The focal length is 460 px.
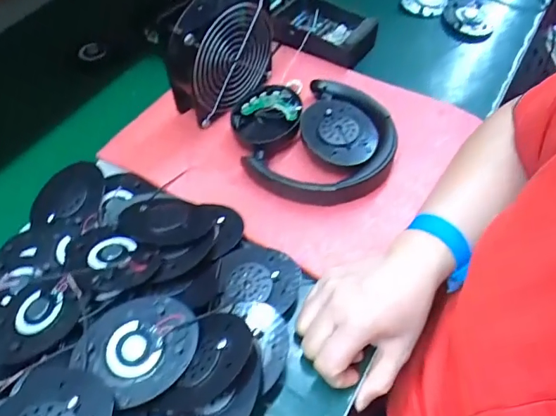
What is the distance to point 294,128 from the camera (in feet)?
1.573

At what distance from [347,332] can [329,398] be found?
5.6cm

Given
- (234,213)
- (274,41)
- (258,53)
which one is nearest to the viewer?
(234,213)

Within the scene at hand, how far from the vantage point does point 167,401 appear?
12.09 inches

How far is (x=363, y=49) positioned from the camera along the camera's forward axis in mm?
591

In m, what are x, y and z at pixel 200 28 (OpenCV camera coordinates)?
(-0.074, -0.174, 0.448)

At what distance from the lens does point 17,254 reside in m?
0.411

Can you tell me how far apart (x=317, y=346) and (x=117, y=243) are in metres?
0.182

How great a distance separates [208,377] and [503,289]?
0.192 m

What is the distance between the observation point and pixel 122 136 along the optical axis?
1.664 feet

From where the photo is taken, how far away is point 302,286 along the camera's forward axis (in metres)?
0.403

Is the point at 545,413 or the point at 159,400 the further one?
the point at 159,400

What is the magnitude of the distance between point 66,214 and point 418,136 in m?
0.372

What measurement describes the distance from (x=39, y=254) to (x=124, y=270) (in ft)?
0.358

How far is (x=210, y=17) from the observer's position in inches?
17.46

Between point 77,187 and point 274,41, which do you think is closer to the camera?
point 77,187

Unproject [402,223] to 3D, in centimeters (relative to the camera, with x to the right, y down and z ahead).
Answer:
(11.6, 1.4, 43.4)

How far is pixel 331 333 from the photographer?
338 millimetres

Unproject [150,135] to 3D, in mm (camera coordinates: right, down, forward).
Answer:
(-137, -78, 499)

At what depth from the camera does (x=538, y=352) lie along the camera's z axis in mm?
246

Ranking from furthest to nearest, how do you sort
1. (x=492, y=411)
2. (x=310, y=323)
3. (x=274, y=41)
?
(x=274, y=41) → (x=310, y=323) → (x=492, y=411)

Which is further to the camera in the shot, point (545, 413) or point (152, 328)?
point (152, 328)
